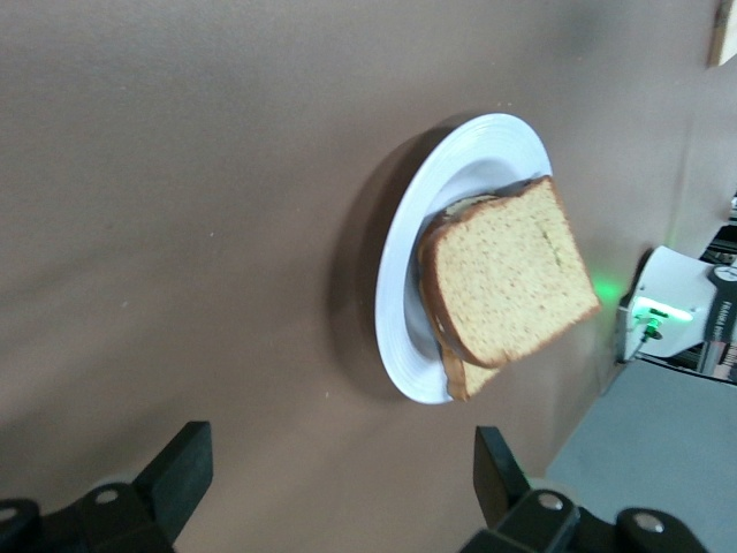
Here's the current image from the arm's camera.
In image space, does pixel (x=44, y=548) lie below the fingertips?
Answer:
yes
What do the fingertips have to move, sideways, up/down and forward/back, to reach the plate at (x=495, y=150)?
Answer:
right: 9.7 centimeters, up: 14.1 centimeters, forward: 16.2 centimeters
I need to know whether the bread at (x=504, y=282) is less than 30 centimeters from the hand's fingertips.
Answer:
yes
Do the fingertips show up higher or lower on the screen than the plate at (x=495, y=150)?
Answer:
lower
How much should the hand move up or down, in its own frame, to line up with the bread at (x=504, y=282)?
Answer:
up: 4.8 centimeters
